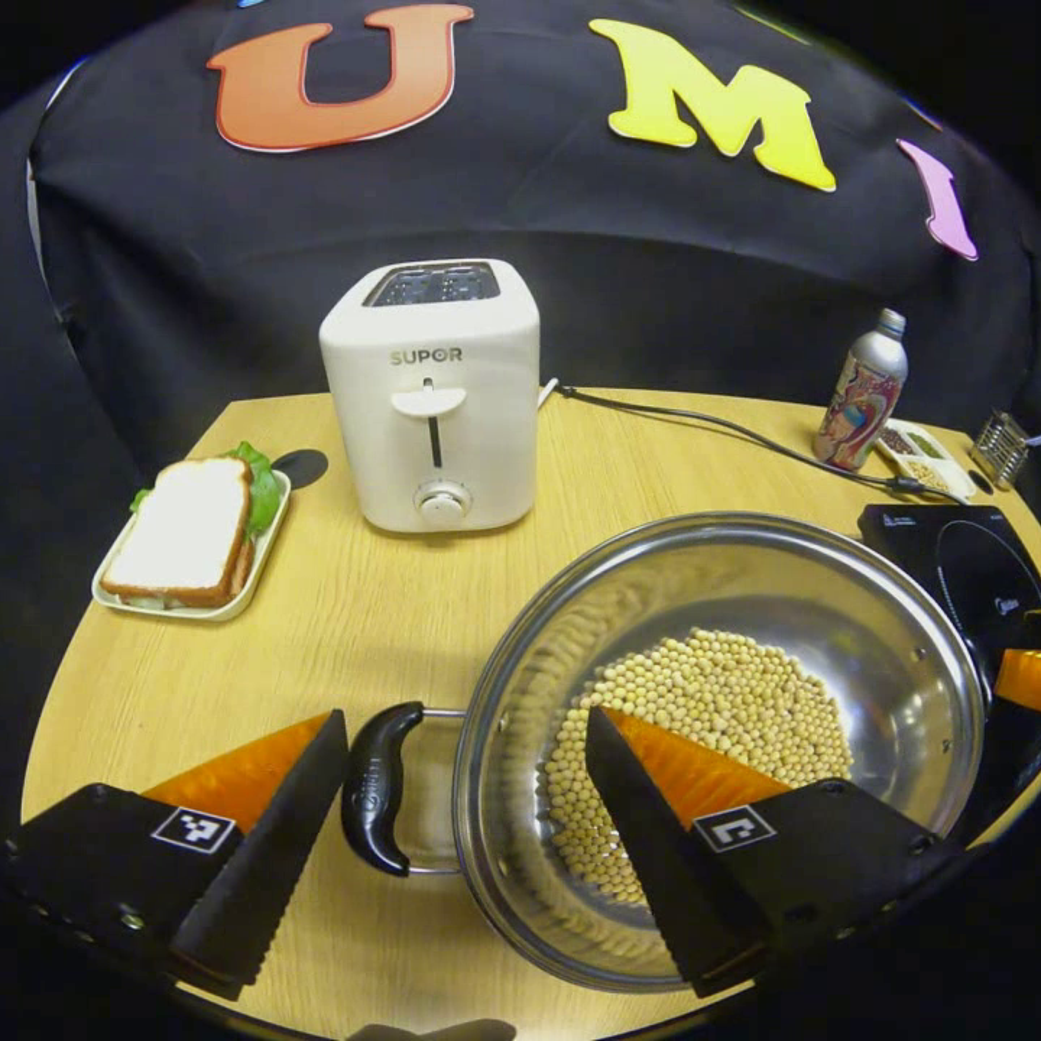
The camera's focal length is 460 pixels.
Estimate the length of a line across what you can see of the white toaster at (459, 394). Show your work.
Actual size: about 11.0 cm
Edge pixels: (334, 400), (536, 391)
Size in the image = sqrt((536 - 334)^2 + (400 - 391)^2) = 202 px
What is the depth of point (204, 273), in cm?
39.8
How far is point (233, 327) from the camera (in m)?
0.462
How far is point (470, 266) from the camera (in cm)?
33.1
